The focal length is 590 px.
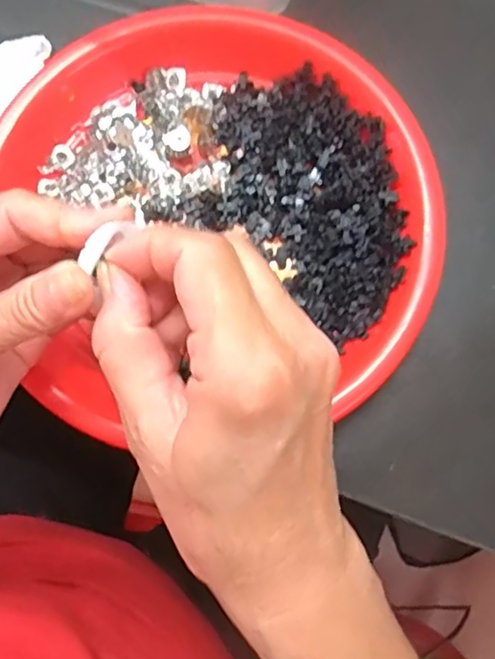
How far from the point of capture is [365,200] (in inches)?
11.95

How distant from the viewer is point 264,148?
0.312m

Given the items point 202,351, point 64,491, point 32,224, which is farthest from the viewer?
point 64,491

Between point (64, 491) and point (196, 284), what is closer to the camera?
point (196, 284)

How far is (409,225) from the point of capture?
29.7 centimetres

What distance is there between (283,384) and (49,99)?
23.4 centimetres

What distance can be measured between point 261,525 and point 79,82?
0.836ft

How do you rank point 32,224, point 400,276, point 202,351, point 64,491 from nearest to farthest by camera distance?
point 202,351
point 32,224
point 400,276
point 64,491

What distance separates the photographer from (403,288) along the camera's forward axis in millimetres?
290

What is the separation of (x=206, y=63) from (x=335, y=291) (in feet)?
0.488

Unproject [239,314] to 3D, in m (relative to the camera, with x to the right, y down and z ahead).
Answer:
(-0.002, -0.004, 0.166)

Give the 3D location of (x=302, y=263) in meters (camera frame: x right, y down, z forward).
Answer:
(0.028, -0.034, 0.303)

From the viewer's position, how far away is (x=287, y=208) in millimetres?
304

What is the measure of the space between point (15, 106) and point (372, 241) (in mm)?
200

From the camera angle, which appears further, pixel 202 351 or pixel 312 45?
pixel 312 45

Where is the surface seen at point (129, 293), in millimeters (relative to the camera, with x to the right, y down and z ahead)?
(-39, -12, 196)

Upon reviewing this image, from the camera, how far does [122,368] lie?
0.189 m

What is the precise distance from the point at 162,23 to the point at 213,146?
74mm

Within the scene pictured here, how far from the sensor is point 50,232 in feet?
0.681

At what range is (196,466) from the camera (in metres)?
0.170

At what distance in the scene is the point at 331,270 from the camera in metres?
0.296

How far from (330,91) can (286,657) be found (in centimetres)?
26.2

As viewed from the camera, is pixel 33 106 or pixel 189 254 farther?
pixel 33 106
